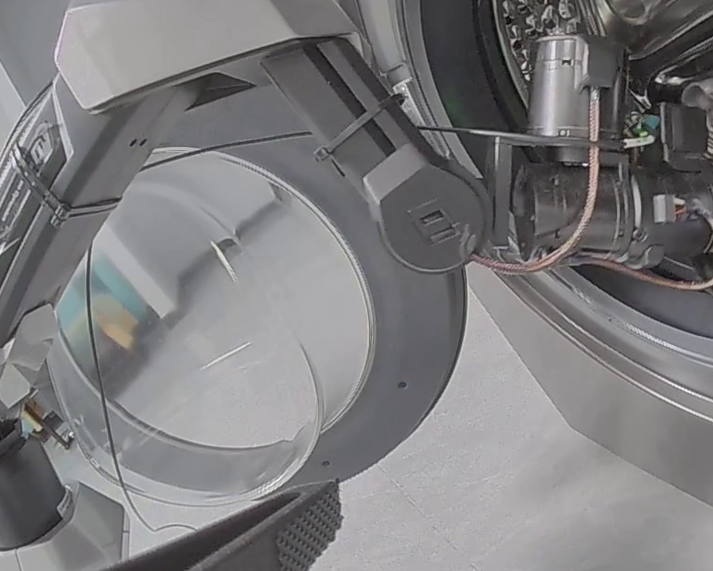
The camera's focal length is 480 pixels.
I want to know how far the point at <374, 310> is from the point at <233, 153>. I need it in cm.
16.8
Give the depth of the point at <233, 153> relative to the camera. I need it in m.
0.372
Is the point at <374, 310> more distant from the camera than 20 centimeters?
Yes.
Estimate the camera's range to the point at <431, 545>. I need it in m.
0.669
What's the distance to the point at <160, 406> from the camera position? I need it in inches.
19.7
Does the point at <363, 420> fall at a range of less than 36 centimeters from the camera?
No.
